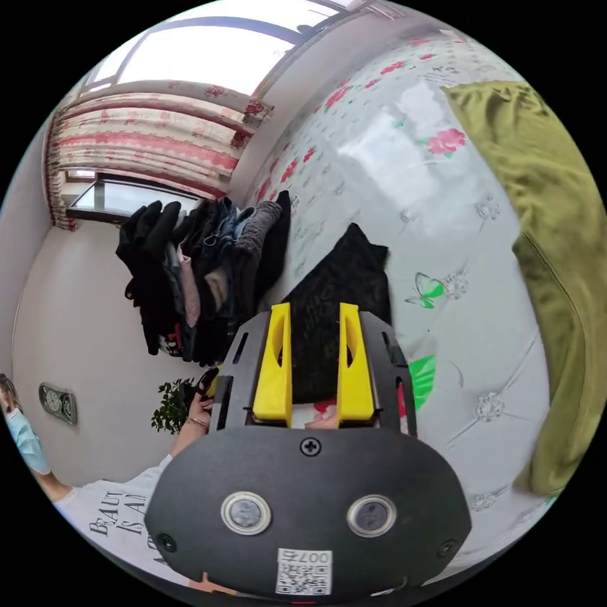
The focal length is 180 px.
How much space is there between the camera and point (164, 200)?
1261 millimetres

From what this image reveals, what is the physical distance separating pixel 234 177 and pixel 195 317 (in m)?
1.329

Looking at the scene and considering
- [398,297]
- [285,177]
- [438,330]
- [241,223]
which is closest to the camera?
[438,330]

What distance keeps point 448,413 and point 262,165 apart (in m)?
1.818

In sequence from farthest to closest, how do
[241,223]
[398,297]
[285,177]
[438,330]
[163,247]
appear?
[285,177] > [241,223] > [163,247] > [398,297] > [438,330]

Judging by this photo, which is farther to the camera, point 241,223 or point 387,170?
point 241,223

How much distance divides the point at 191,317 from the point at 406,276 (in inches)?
26.45

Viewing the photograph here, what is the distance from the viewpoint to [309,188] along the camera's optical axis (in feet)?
1.793

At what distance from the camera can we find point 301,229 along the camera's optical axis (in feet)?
1.740

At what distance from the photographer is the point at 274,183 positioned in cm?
92.5

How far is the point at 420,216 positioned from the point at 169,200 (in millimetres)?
2105

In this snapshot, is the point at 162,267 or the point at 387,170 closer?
the point at 387,170

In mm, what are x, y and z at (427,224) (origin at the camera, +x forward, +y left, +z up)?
(213, -187, 126)

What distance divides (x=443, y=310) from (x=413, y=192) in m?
0.210

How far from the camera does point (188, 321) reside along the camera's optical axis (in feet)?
1.961

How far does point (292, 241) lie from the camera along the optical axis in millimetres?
563

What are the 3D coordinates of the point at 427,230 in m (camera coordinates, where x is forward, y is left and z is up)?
(0.213, -0.185, 0.116)

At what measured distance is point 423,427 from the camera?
0.166 metres

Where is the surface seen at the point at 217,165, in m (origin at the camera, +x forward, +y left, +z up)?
(1.021, 0.676, 1.106)

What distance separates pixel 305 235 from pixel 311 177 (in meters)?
0.271

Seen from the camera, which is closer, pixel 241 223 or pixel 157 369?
pixel 241 223

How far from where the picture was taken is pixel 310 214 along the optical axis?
1.641ft

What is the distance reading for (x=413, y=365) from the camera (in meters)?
0.203
